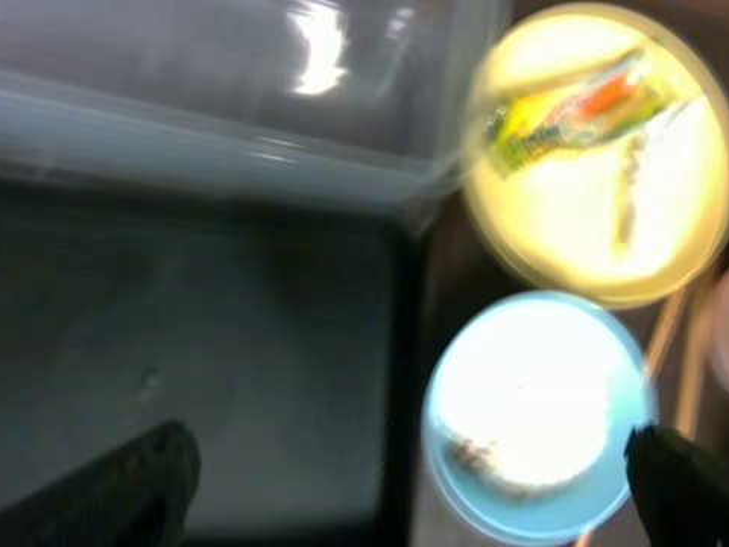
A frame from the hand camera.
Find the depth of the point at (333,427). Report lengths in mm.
Depth: 268 millimetres.

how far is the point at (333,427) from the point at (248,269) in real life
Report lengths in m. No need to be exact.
Best guess: 0.10 metres.

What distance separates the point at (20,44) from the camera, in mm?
274 millimetres.

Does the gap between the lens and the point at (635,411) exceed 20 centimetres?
yes

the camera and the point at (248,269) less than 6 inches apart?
no

